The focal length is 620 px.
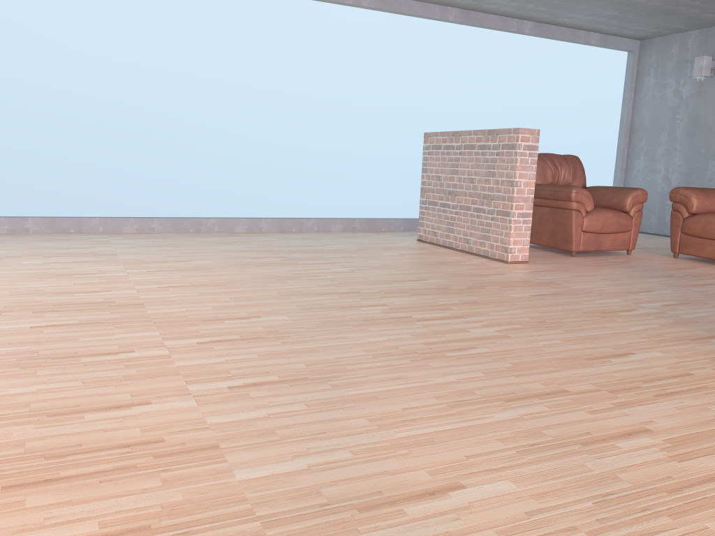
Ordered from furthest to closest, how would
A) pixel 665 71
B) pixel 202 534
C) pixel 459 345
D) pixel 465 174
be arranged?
pixel 665 71, pixel 465 174, pixel 459 345, pixel 202 534

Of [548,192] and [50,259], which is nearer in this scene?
[50,259]

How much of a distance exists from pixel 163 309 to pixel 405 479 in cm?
185

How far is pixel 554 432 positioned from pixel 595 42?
23.7ft

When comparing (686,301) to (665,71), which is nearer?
(686,301)

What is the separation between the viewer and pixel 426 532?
4.11 feet

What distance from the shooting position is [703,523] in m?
1.33

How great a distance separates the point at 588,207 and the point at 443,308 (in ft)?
9.24

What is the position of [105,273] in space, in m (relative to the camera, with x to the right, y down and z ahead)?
(-1.53, 0.04, 3.77)

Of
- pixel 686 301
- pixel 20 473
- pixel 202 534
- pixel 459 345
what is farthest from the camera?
pixel 686 301

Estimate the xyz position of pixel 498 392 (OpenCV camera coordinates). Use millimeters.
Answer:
(467, 414, 2057)

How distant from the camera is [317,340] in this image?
2557mm

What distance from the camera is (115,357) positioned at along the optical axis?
2.23 meters

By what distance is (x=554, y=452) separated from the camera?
1.63 m

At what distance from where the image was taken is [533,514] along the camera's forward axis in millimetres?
1334

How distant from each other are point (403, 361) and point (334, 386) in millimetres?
387

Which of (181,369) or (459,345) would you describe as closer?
(181,369)

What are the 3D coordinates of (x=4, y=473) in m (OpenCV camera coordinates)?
(-0.80, 0.47, 1.40)

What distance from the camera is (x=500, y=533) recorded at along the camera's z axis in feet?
4.13

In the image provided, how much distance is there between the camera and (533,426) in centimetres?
179

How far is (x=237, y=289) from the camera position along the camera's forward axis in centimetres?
348

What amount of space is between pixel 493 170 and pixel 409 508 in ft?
13.3

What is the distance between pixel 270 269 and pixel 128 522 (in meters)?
2.97
